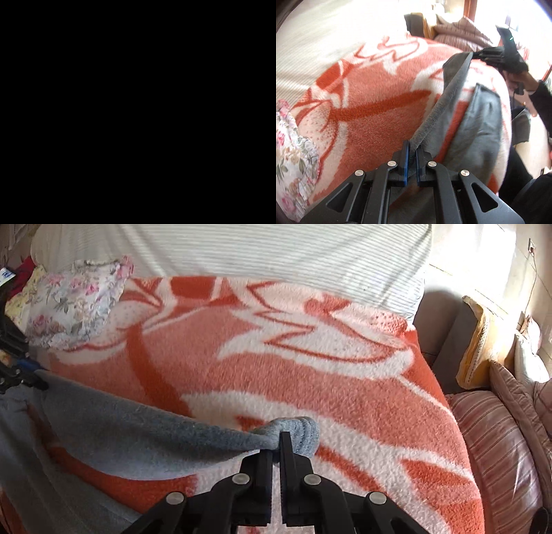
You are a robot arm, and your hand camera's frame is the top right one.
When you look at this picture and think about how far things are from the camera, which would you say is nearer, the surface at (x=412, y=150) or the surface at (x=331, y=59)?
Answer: the surface at (x=412, y=150)
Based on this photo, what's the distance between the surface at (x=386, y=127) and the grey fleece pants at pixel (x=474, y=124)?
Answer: 9.0 inches
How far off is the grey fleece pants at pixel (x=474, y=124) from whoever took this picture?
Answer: 9.9 inches
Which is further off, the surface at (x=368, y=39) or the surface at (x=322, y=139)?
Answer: the surface at (x=368, y=39)
